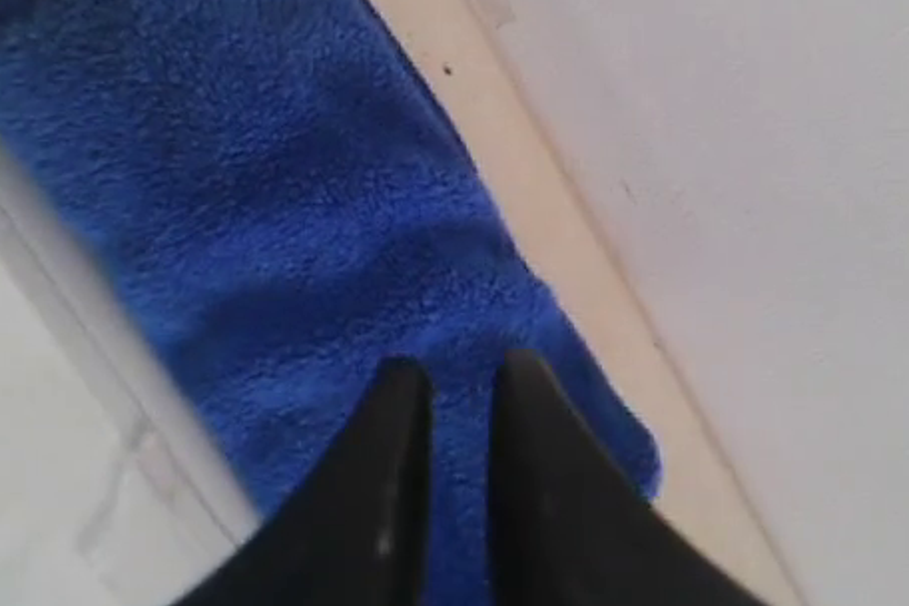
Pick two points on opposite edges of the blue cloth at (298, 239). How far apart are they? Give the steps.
Physical size ≈ 6.4 cm
Opposite edges: (151, 344), (453, 130)
Apparent size = √((453 - 151)² + (344 - 130)²) = 370 px
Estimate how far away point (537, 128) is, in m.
0.233
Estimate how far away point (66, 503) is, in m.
0.164
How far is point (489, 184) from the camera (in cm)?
22.2
